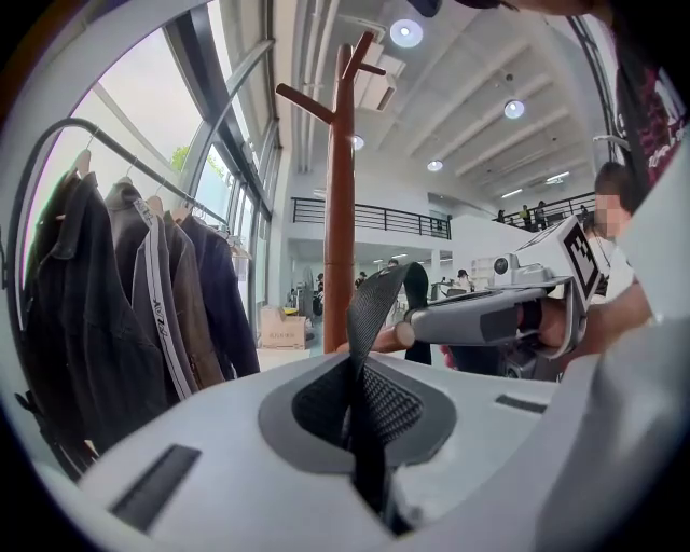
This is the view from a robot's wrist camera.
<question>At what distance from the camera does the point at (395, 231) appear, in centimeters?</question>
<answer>529.3 cm</answer>
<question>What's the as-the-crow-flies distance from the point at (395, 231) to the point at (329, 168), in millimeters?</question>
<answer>5551 mm</answer>
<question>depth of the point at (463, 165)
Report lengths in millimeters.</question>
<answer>4807 mm</answer>
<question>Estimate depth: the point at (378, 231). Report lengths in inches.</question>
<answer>203.5 in</answer>
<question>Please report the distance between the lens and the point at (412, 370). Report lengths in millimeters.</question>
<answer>71 mm</answer>
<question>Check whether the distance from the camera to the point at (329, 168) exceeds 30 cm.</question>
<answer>no</answer>
